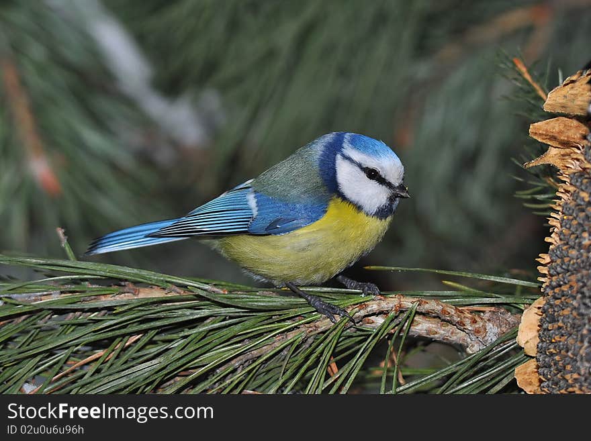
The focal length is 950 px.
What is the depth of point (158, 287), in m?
0.245
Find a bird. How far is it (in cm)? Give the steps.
Position in the image: (295, 217)
Opposite edges: (88, 252), (407, 190)
Span in the image = √((407 − 88)² + (252 − 190)²) = 325 px
True span ≈ 11.1 cm
Distance = focal length × true span ÷ span in the image = 950 × 11.1 ÷ 325 = 32.4 cm
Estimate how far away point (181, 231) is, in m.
0.321
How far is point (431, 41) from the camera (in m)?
0.359
